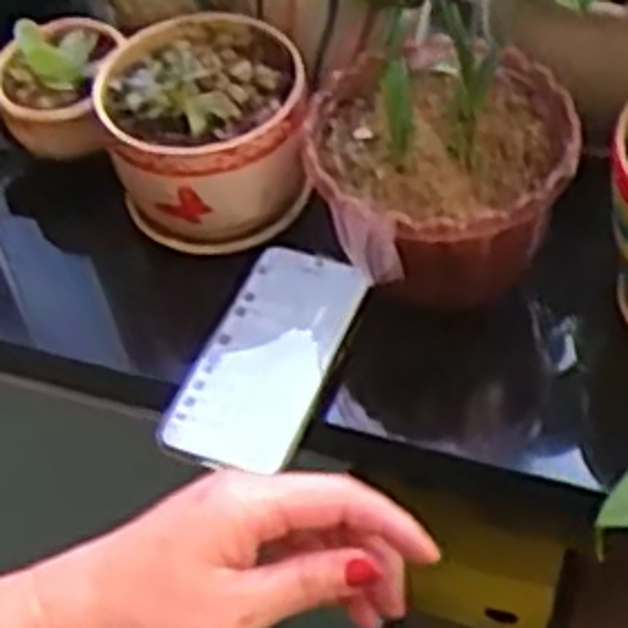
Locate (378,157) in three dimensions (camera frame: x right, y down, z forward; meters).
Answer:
(0.035, -0.084, 0.671)

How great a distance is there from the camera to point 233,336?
72.8cm

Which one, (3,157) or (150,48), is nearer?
(150,48)

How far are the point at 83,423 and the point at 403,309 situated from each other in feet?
1.16

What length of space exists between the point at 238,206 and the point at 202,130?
0.163ft

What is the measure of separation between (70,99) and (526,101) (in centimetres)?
28.1

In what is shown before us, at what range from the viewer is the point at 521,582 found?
95.8cm

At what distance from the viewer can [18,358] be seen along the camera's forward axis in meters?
0.76

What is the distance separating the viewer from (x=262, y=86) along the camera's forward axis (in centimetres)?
72.2

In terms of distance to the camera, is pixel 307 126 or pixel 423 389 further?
pixel 423 389

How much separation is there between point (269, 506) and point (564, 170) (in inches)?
10.78

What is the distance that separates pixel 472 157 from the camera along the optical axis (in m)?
0.66

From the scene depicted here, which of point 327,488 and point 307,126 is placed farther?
point 307,126

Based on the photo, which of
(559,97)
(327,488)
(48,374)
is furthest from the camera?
(48,374)

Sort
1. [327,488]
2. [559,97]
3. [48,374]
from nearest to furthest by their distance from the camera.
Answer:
[327,488], [559,97], [48,374]

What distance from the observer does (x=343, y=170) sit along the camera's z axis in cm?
67.4

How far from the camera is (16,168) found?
2.687 feet

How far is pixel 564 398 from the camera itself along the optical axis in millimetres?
882

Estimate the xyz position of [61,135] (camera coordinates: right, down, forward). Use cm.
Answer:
(-15.5, -11.0, 76.7)

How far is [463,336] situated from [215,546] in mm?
324

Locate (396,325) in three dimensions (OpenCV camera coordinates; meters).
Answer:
(0.049, 0.006, 0.745)

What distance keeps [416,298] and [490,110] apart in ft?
0.40

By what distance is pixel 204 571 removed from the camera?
1.501 ft
